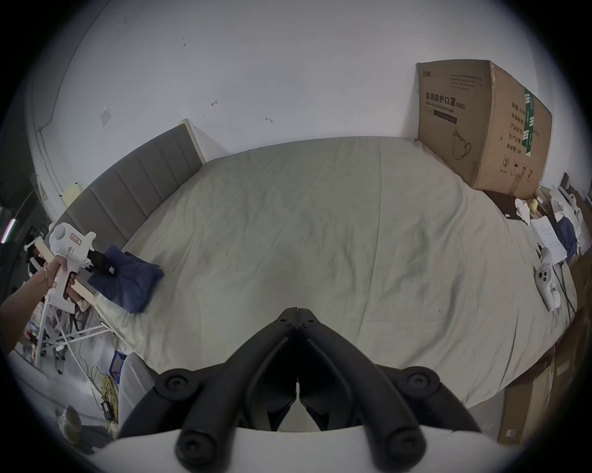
Of the spot at <217, 134> and the spot at <240, 329>, which is a longer way from the camera?
A. the spot at <217, 134>
B. the spot at <240, 329>
-> A. the spot at <217, 134>
Please compute the straight-line distance between the spot at <258, 354> and the spot at <403, 129>.
A. 4392 mm
B. 1257 mm
C. 2349 mm
-> B. 1257 mm
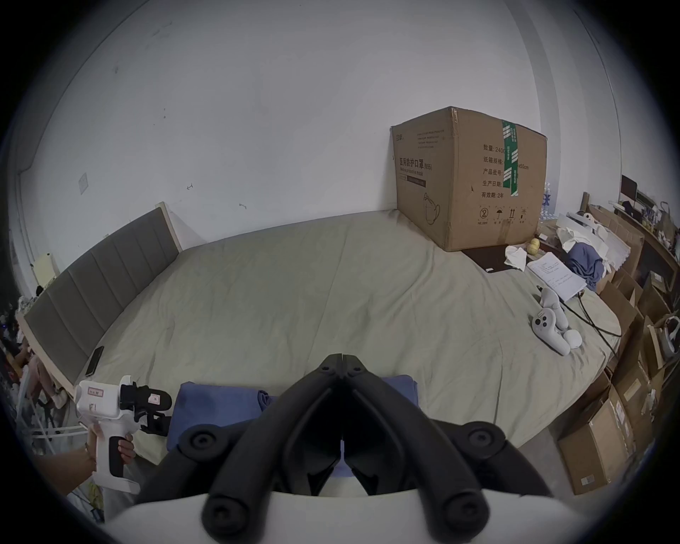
Of the spot at <267, 277> and the spot at <262, 261>, which is a longer way from the camera?
A. the spot at <267, 277>
B. the spot at <262, 261>
-> B. the spot at <262, 261>
Please compute the straight-line distance between the spot at <273, 240> and the spot at <267, 277>.
A. 348 mm
B. 49 mm
C. 181 mm
D. 94 mm
-> A. 348 mm
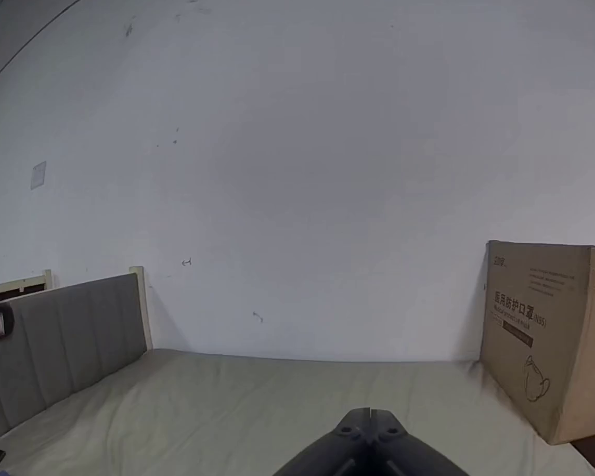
Of the spot at <345, 220> and the spot at <574, 248>, which is a longer way from the camera?
A. the spot at <345, 220>
B. the spot at <574, 248>
-> A. the spot at <345, 220>
Please compute the straight-line distance between the spot at <345, 220> and the spot at <589, 223>.
A. 2029 mm
B. 1112 mm
-> B. 1112 mm
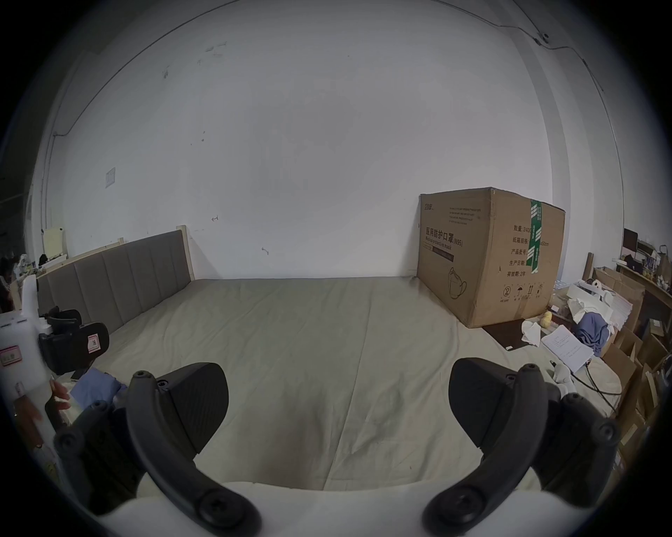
Of the spot at <415, 415> and the spot at <197, 205>, which is a longer way from the camera?
A. the spot at <197, 205>
B. the spot at <415, 415>
-> A. the spot at <197, 205>
Please compute the straight-line distance between the spot at <197, 205> and the spot at <415, 415>.
A. 1026 mm
B. 2147 mm
C. 3106 mm
D. 1484 mm
-> D. 1484 mm
